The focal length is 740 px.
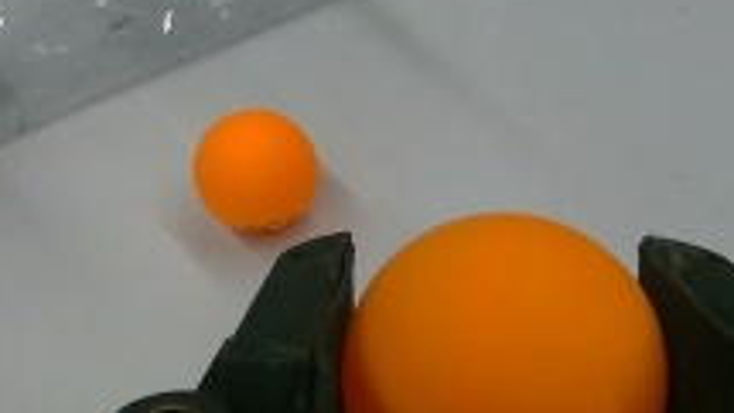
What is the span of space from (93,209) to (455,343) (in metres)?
0.213

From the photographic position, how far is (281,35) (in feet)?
1.051

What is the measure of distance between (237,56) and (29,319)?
0.133 metres

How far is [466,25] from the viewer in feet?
1.074

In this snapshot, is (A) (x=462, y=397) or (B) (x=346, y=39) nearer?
(A) (x=462, y=397)

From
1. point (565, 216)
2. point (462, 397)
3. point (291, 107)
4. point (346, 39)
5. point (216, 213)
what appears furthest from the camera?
point (346, 39)

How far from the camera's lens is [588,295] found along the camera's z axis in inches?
3.15

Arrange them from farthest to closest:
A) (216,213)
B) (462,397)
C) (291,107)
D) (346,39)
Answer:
1. (346,39)
2. (291,107)
3. (216,213)
4. (462,397)

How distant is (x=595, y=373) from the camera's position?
76 mm

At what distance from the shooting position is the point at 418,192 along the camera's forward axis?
0.270m

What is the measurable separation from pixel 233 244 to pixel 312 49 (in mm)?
101

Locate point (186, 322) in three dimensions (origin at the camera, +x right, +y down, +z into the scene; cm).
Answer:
(-5.6, 3.7, 23.6)

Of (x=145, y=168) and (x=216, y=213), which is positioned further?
(x=145, y=168)

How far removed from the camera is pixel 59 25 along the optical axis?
0.321 meters

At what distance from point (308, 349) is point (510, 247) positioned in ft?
0.085

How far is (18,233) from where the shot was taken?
0.256 metres

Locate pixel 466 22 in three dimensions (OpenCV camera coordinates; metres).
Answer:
(0.044, -0.081, 0.329)

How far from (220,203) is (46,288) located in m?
0.062

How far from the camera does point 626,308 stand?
81 mm

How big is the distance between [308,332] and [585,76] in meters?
0.261

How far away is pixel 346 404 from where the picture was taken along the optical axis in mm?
86

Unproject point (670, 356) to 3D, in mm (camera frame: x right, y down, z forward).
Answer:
(36, 18, 85)

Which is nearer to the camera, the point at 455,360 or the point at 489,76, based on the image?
the point at 455,360
